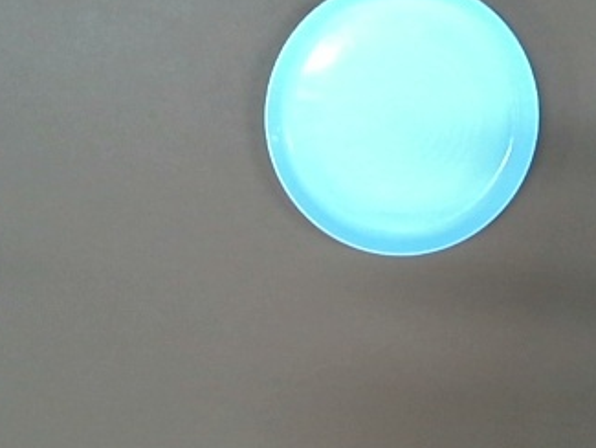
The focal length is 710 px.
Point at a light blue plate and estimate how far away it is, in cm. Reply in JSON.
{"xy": [404, 109], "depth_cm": 49.1}
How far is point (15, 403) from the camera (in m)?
0.548
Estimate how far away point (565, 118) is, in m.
0.500
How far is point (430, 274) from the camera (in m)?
0.527
